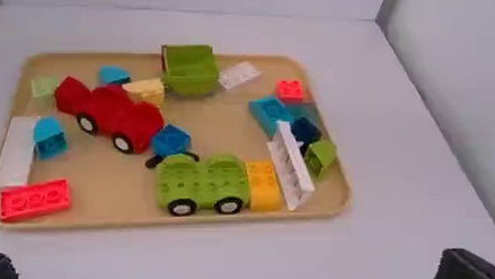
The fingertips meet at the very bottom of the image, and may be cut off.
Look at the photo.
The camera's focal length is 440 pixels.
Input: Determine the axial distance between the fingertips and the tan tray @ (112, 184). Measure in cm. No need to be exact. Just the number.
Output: 32
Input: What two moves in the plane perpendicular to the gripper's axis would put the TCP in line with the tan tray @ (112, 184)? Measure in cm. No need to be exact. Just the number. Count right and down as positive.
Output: [-12, 20]
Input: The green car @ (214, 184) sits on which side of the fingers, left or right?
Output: left
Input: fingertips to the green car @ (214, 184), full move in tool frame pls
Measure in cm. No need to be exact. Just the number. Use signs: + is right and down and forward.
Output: [-1, 19, 31]
